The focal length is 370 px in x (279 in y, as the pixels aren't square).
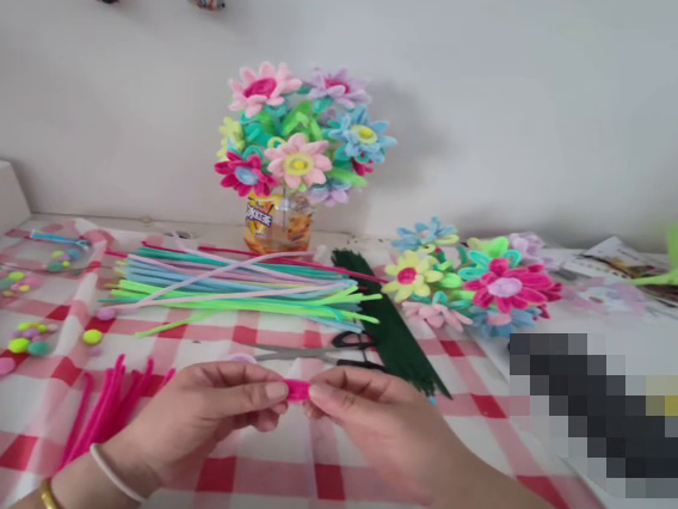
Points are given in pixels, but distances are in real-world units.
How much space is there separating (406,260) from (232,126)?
305 millimetres

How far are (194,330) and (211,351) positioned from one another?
4.2cm

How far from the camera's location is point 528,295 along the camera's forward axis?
17.87 inches

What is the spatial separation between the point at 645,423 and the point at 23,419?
554mm

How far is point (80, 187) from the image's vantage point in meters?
0.559

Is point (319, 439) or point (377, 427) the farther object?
point (319, 439)

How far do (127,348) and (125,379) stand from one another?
0.171 ft

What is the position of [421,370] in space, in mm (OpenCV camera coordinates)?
(82, 165, 436)

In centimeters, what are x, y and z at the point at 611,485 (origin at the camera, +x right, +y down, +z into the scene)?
(21.3, 24.8, 36.8)

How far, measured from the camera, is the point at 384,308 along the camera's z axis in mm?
516

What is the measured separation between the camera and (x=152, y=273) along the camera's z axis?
17.81 inches

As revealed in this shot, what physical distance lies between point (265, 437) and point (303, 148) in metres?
0.368

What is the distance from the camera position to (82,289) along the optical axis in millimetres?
404

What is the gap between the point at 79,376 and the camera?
0.322m

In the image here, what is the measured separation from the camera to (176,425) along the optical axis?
212 mm

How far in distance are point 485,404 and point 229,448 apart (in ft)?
0.838

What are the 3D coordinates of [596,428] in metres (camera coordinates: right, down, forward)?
(0.224, 0.207, 0.405)

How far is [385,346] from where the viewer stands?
0.458m

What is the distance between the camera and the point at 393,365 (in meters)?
0.434
